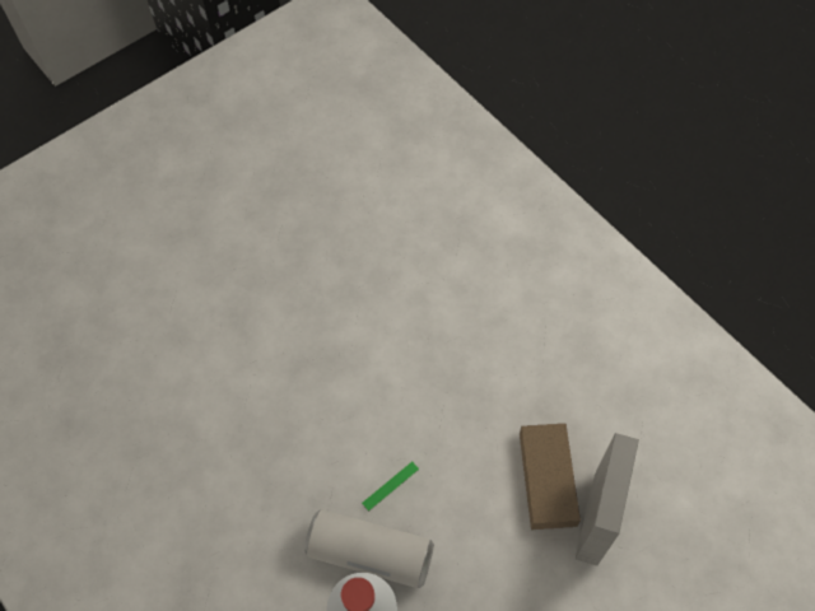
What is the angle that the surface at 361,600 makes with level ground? 0 degrees.
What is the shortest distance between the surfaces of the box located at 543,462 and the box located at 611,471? 5 millimeters.
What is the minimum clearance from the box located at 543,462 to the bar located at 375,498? 121 millimeters.
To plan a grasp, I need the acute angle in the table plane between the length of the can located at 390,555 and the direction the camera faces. 73 degrees.
